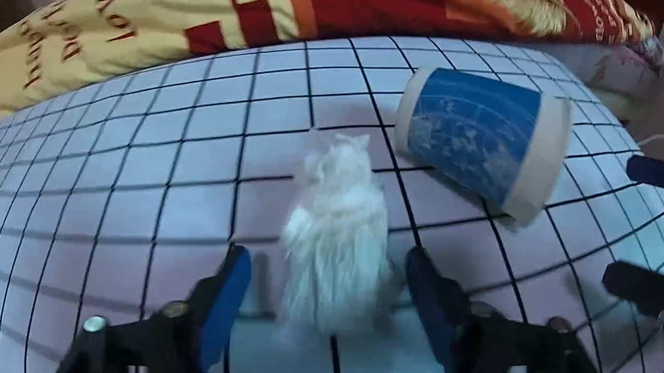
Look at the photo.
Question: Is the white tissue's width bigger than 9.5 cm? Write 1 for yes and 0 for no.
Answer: 0

